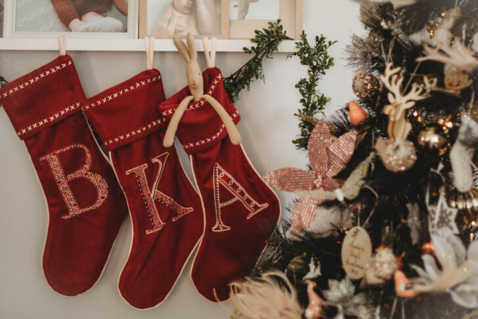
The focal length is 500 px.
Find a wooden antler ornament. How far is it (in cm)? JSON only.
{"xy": [398, 102], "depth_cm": 71.4}
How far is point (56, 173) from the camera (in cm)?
108.3
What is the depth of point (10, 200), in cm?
116.6
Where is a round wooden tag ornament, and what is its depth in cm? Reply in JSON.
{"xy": [356, 252], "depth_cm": 72.7}
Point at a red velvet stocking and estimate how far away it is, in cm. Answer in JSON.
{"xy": [148, 188], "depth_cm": 108.2}
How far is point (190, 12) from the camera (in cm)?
113.9
